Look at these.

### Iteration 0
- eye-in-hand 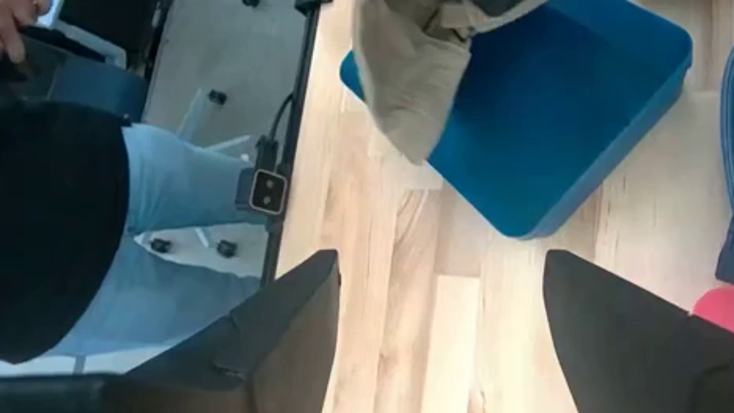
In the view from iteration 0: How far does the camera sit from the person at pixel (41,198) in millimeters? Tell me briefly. Maybe 739 millimetres.

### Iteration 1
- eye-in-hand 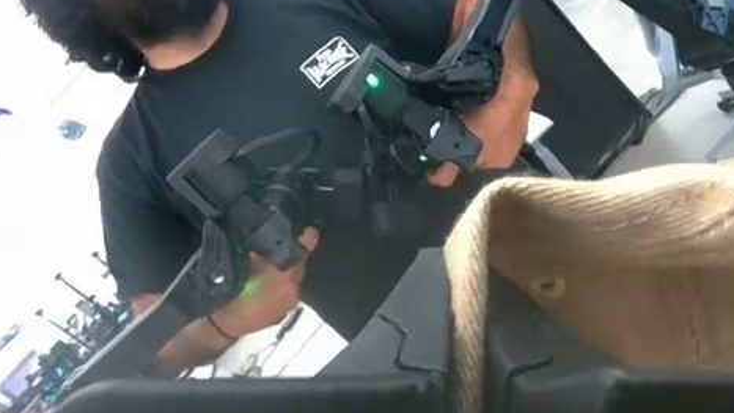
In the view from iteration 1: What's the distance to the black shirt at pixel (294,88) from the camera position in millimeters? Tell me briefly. 665 millimetres, roughly.
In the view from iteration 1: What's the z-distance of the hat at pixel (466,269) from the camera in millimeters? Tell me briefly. Looks like 90 millimetres.
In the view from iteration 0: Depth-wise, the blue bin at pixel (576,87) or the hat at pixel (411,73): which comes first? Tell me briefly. I'd say the hat.
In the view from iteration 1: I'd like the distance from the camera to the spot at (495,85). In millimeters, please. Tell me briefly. I'd estimate 509 millimetres.
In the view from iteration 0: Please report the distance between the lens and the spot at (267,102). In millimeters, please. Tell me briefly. Approximately 1880 millimetres.
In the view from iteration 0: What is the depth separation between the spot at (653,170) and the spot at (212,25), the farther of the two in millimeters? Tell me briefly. About 1824 millimetres further away.
